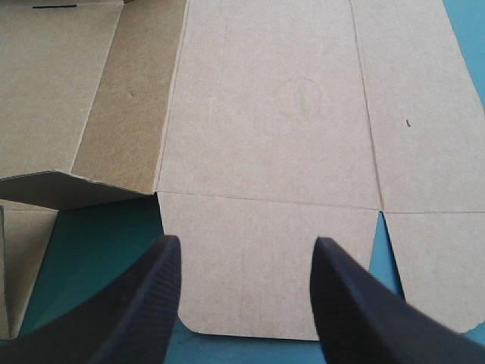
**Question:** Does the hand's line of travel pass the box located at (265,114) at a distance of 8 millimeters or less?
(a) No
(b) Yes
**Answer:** (a)

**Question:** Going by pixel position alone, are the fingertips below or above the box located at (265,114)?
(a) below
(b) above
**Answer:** (a)

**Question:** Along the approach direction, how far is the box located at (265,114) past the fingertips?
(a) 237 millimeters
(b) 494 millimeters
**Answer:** (a)

